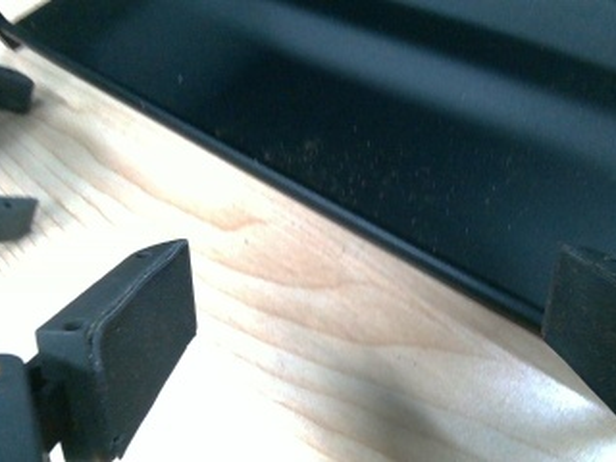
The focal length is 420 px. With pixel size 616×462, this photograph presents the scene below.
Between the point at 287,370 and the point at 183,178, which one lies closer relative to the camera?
the point at 287,370

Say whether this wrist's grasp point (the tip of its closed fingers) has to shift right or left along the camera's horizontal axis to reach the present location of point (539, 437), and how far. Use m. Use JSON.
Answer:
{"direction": "right", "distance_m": 0.061}

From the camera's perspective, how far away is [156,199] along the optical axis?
198mm

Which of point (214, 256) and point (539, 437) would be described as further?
point (214, 256)

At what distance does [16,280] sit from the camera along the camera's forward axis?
0.181 metres

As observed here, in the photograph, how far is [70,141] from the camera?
8.68 inches

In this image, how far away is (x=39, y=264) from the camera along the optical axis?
0.605ft

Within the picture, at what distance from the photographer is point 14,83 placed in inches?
8.47

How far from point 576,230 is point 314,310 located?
0.107 m

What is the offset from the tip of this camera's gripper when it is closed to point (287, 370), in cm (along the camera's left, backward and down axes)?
(2.3, -4.4, 4.3)

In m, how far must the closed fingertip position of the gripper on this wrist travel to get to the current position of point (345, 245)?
0.065

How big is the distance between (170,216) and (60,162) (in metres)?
0.070

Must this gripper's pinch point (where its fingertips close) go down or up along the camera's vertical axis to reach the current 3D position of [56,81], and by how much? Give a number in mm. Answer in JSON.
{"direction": "up", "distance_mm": 94}

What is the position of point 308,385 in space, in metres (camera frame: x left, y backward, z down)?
(-0.001, -0.152, 0.056)

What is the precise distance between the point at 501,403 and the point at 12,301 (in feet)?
0.636

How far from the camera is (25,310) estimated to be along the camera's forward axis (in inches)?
6.88

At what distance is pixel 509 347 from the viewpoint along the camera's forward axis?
149 mm

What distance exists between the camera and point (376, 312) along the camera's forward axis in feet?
0.532

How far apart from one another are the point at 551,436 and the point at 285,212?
0.427ft

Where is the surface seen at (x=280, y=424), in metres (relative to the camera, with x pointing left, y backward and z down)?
(0.010, -0.147, 0.068)

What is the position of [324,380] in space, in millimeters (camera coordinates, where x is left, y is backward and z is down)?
(-6, -152, 55)

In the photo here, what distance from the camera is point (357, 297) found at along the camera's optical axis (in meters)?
0.166

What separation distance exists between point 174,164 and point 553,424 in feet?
0.625

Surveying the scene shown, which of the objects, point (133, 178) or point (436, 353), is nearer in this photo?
point (436, 353)

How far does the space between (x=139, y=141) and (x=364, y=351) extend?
15.2 cm
